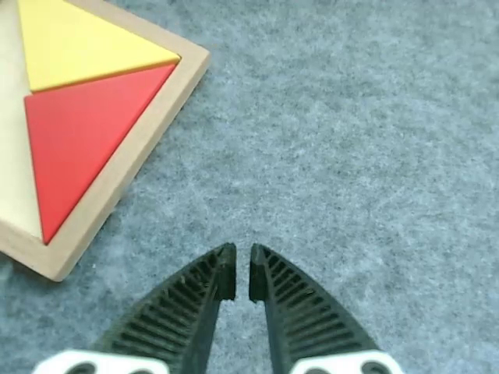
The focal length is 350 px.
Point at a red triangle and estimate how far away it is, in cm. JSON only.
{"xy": [79, 124], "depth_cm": 15.3}
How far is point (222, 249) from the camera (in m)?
0.12
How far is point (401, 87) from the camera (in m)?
0.18
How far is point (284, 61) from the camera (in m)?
0.18
